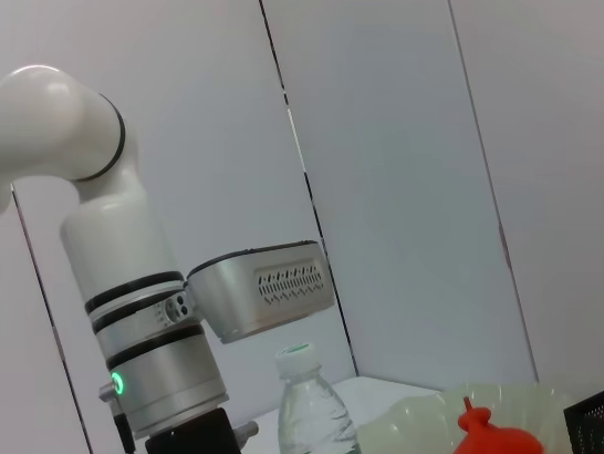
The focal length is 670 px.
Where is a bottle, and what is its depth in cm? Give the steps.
Pixel: (322, 440)
Endpoints: (279, 441), (352, 424)
Size in the image = √((352 - 279)² + (441 - 424)²) = 75 px
Actual size ≈ 5.8 cm
Distance = focal length × actual size / size in the image = 670 × 5.8 / 75 = 51.8 cm
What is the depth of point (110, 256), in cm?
41.7
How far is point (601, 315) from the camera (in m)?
0.637
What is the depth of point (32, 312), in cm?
86.2
